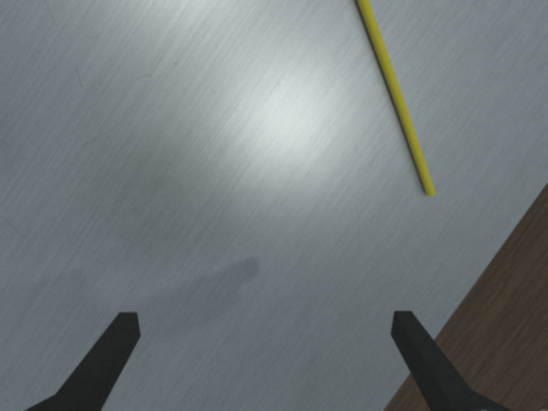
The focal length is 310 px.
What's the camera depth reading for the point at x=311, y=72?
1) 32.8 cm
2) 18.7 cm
2)
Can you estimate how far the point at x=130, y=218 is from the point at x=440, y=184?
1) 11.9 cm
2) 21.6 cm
2)
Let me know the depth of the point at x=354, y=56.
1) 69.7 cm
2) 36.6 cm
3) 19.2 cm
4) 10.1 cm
3)
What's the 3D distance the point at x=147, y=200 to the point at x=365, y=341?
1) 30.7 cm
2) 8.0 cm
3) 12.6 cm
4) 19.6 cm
4)
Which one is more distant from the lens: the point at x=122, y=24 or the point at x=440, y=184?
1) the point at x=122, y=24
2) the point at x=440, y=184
2)
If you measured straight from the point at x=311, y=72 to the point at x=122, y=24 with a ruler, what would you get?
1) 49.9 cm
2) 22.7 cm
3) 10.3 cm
3)
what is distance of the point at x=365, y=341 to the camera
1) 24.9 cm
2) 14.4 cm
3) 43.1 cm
1)
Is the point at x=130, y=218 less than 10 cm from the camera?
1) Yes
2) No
2)
